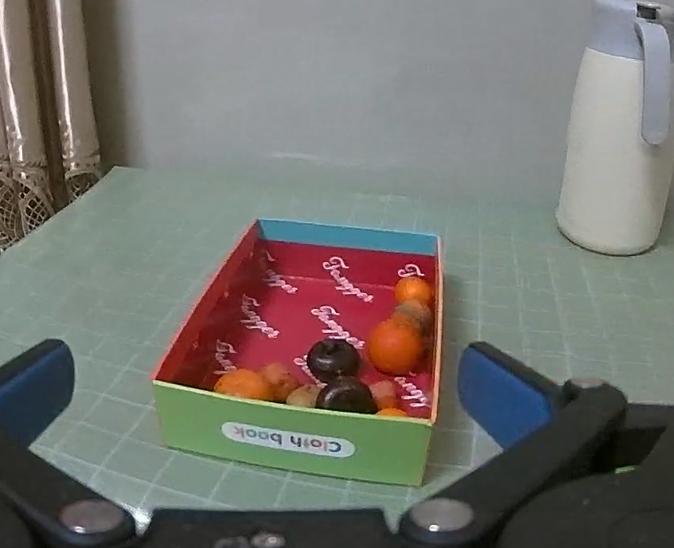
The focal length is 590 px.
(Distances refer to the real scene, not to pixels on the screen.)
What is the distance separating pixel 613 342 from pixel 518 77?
357 millimetres

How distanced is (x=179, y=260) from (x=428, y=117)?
1.163 feet

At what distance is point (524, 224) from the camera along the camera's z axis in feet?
2.167

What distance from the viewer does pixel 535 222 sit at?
0.666 metres

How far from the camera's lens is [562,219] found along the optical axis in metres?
0.625

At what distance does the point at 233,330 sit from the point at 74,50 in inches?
19.27

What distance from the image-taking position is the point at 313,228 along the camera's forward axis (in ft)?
1.714

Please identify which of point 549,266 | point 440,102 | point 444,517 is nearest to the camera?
point 444,517

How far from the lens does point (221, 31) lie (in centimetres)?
72.2

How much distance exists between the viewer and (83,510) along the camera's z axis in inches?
2.39

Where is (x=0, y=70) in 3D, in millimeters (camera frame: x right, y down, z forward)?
(-442, -261, 659)

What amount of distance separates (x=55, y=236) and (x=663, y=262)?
0.668 metres

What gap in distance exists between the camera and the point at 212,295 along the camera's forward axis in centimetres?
42.6

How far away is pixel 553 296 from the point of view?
526 millimetres

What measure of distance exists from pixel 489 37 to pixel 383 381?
44.6cm

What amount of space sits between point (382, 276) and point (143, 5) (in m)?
0.517

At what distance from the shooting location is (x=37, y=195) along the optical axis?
735 mm

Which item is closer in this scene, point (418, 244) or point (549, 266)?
point (418, 244)

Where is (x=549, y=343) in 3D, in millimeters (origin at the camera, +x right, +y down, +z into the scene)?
(175, 60, 468)

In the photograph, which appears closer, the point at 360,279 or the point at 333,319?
the point at 333,319

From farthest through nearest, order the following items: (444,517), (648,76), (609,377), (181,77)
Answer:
(181,77), (648,76), (609,377), (444,517)

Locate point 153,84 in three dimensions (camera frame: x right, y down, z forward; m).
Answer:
(-0.258, -0.265, 0.779)

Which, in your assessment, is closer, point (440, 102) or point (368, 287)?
point (368, 287)
